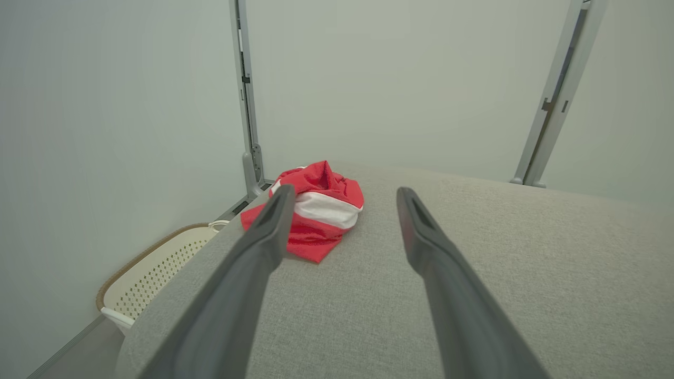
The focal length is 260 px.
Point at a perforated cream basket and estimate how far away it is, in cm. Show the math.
Position in the image: (129, 290)
Opposite edges: (107, 317), (191, 225)
Apparent span = √((191 − 107)² + (317 − 225)²) = 125 px
Actual span ≈ 28.2 cm
Distance = focal length × actual span / apparent span = 260 × 28.2 / 125 = 58.7 cm
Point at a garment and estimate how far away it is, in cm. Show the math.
Position in the image: (328, 193)
Opposite edges: (306, 167), (333, 246)
Apparent span = √((333 − 306)² + (246 − 167)²) = 83 px
Actual span ≈ 10.8 cm
Distance = focal length × actual span / apparent span = 260 × 10.8 / 83 = 33.8 cm
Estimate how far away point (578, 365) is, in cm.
20.7
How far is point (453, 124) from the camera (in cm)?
84.2
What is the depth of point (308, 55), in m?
0.87
